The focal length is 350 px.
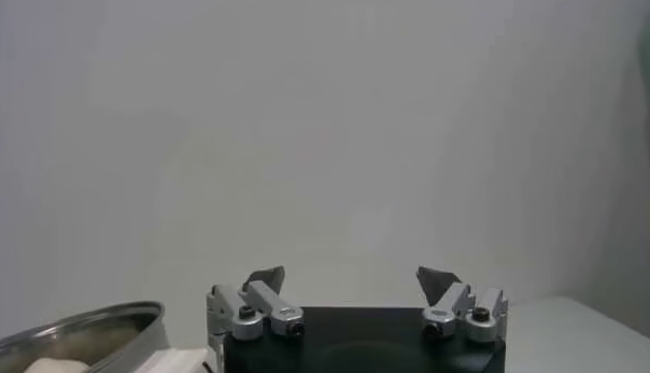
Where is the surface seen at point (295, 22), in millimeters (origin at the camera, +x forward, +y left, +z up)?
(597, 50, 278)

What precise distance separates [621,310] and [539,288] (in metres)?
0.154

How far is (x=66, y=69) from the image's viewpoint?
0.639 metres

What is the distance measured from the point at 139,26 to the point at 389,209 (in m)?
0.548

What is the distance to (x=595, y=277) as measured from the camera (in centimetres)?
59.9

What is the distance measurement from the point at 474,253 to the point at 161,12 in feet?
2.277

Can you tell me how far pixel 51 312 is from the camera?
0.644 metres

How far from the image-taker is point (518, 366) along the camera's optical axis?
0.451 m

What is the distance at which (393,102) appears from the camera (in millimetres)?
602

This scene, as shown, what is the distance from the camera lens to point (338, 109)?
610 millimetres

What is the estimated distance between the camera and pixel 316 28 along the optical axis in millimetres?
597

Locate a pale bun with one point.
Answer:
[51, 372]

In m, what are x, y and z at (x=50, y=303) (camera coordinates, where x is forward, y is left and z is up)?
(0.644, 0.496, -0.212)

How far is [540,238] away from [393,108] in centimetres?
34.3

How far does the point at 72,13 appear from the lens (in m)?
0.640
